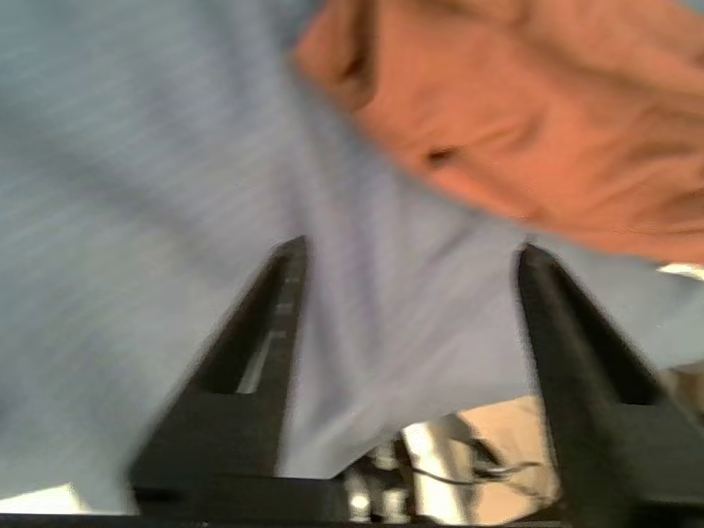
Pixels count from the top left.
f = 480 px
Which is the more distant of pixel (100, 368) and pixel (495, 336)?
A. pixel (100, 368)
B. pixel (495, 336)
B. pixel (495, 336)

How far does pixel (579, 199) lie from the point of view of this shot?
A. 17 centimetres
B. 31 centimetres
B. 31 centimetres

Pixel (689, 26) is how far from the camera?
A. 32 centimetres
B. 85 centimetres
C. 52 centimetres
D. 20 centimetres
A. 32 centimetres

Which is the more distant of pixel (510, 185) and pixel (649, 316)?
A. pixel (510, 185)
B. pixel (649, 316)
B. pixel (649, 316)

Let me check the distance from pixel (649, 316) to pixel (689, 26).
A. 32 centimetres
B. 10 centimetres
C. 15 centimetres
D. 22 centimetres
D. 22 centimetres

